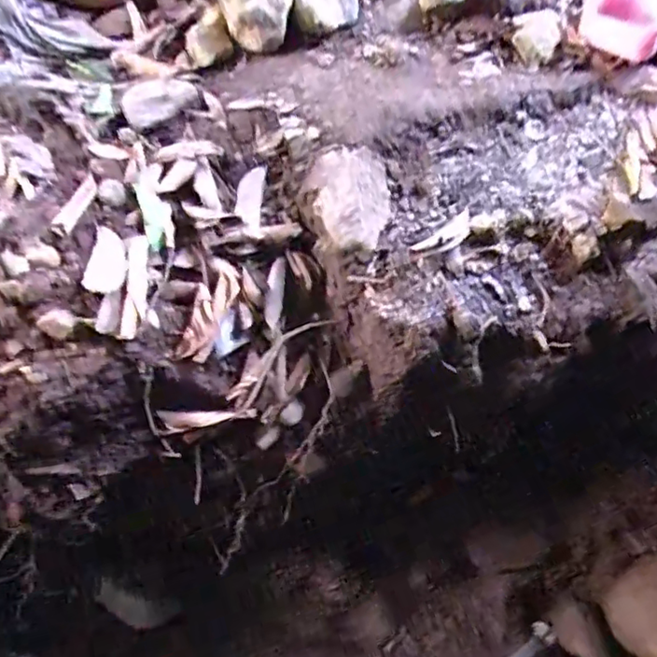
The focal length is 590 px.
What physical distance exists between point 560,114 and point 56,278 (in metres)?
0.691

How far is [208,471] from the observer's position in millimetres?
784

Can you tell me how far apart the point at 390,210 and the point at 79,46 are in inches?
20.37

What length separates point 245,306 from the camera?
73.9 cm

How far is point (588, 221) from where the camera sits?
0.761 meters

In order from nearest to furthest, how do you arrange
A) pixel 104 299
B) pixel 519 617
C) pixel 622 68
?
pixel 104 299, pixel 622 68, pixel 519 617

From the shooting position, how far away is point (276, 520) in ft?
2.812

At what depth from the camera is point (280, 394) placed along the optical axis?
2.445ft

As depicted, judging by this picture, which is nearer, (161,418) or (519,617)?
(161,418)

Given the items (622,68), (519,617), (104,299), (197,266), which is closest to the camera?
(104,299)

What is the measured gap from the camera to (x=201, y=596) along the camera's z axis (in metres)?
0.860

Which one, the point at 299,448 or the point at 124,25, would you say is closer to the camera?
the point at 299,448

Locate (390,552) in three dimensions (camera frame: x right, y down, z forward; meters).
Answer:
(0.108, 0.386, 1.009)

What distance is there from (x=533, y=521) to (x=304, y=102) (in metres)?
0.805

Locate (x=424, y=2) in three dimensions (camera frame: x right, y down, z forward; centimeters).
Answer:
(14.3, -48.3, 88.0)

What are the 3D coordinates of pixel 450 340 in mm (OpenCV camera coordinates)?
(150, 15, 720)

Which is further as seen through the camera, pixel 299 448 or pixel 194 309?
pixel 299 448

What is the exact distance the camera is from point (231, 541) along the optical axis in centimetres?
84.4

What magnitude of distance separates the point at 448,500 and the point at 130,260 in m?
0.639

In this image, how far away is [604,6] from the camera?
886mm

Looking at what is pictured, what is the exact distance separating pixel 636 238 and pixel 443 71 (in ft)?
1.172

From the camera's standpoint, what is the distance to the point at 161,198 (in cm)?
75.7

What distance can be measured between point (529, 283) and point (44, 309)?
1.931 ft
